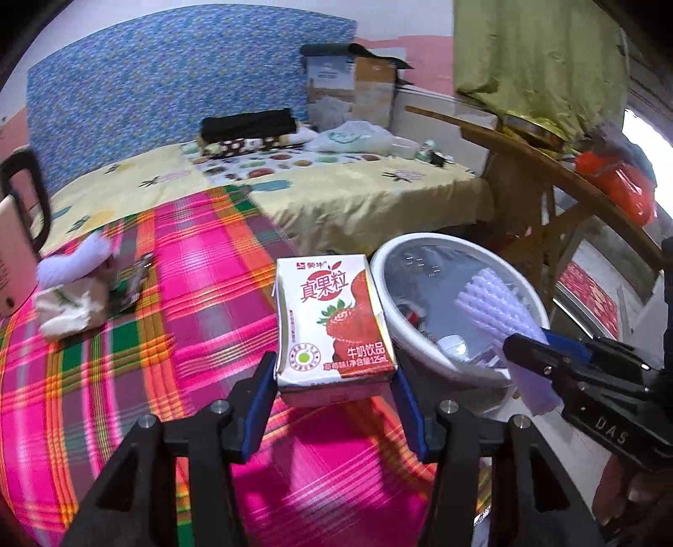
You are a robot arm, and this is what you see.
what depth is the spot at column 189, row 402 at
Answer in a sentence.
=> I'd say 151 mm.
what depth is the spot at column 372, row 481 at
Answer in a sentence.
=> I'd say 127 mm.
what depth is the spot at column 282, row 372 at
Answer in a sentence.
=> I'd say 94 mm.
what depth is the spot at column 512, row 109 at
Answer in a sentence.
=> I'd say 672 mm.
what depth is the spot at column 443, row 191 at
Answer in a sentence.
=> I'd say 791 mm.
